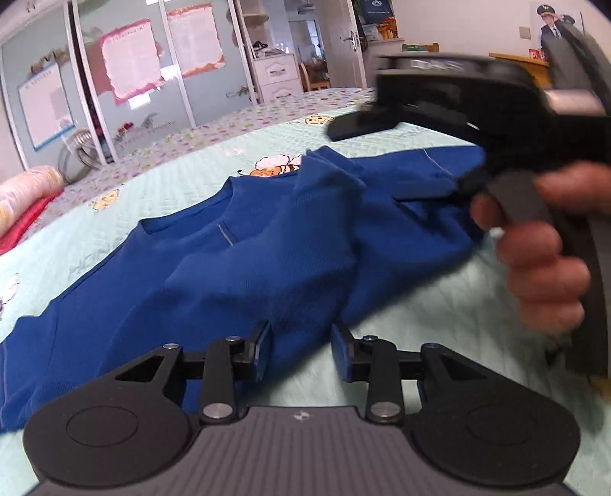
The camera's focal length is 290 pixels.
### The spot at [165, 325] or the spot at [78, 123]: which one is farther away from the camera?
The spot at [78, 123]

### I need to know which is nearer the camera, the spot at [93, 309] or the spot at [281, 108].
The spot at [93, 309]

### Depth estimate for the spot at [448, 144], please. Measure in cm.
Around 39.4 centimeters

